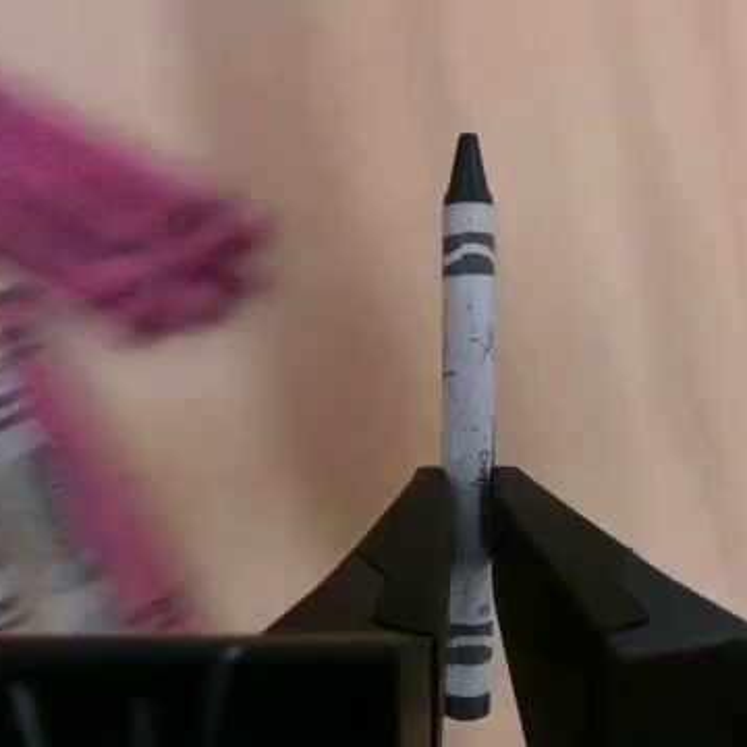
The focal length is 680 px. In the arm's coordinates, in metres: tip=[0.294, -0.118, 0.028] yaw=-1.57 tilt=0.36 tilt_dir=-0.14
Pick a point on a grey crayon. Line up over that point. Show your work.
Grey crayon: pixel (467, 374)
Where the gripper would land: (454, 462)
Error right in the picture ≈ -0.003 m
Error up in the picture ≈ 0.019 m
Picture right, in the arm's axes = (cos(yaw), sin(yaw)) = (cos(-1.57), sin(-1.57)) = (0.001, -1.000)
Picture up, in the arm's axes = (-sin(yaw), cos(yaw)) = (1.000, 0.001)
Move = error right × picture right + error up × picture up = -0.003 × (0.001, -1.000) + 0.019 × (1.000, 0.001) = (0.019, 0.003) m
Target = tip + move = (0.294, -0.118) + (0.019, 0.003) = (0.313, -0.115) m
Distance to move = √(0.019² + 0.003²) = 0.019 m
Already lined up (within 0.02 m)? 0.019 < 0.02, so yes
